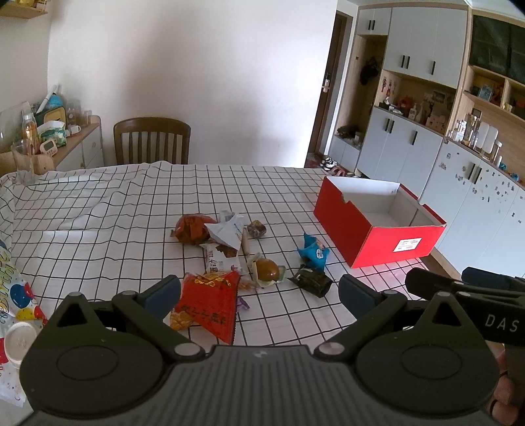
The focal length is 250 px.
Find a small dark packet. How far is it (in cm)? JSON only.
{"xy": [314, 281], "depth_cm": 39.0}
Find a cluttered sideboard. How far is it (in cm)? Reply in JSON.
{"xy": [432, 110], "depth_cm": 182.7}
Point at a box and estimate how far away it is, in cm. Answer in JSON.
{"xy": [365, 232], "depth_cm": 42.6}
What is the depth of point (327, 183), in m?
0.56
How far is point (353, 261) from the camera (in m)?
0.46
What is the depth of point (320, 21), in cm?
105.6
